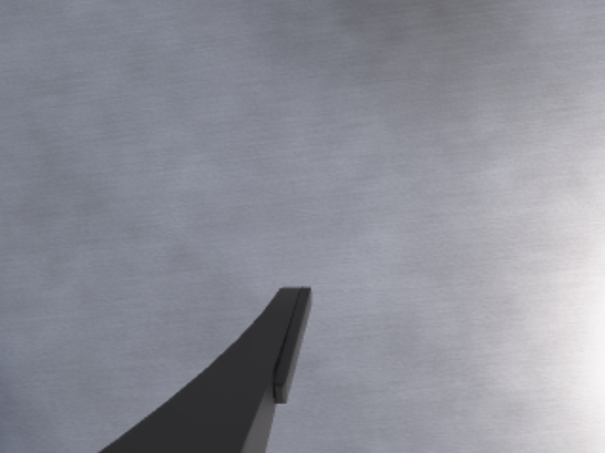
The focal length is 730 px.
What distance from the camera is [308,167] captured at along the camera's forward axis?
0.968ft

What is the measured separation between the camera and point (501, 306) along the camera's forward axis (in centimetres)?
30.4

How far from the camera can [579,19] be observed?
0.836 ft

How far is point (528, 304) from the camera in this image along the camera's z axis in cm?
30.2

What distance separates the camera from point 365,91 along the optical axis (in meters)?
0.28

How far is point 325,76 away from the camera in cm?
27.9

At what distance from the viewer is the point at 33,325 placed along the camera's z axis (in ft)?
1.14

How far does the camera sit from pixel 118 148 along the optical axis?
0.31 m
